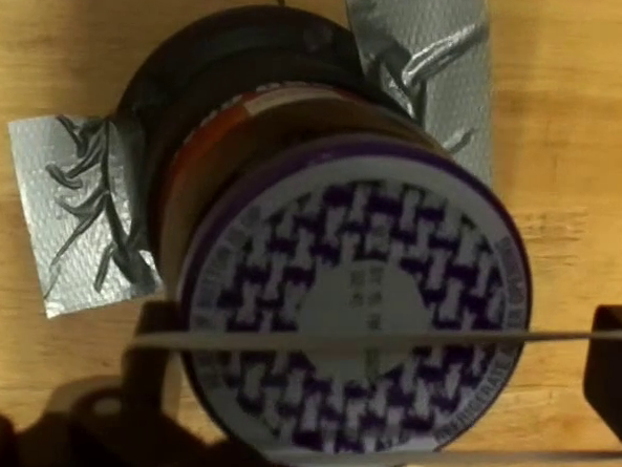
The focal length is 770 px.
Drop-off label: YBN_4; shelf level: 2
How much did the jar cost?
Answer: I can't tell the jar's price from the photo.
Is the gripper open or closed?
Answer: It looks open.
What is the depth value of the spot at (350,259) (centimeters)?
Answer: Approx. 14.4 cm
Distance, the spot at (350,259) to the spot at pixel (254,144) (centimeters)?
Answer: Approx. 3.0 cm
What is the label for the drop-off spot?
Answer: The drop-off label is YBN_4.
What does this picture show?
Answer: A jar with a patterned lid is seen from above on a wooden surface, with a dark round holder around its base and strips of silver tape on either side.
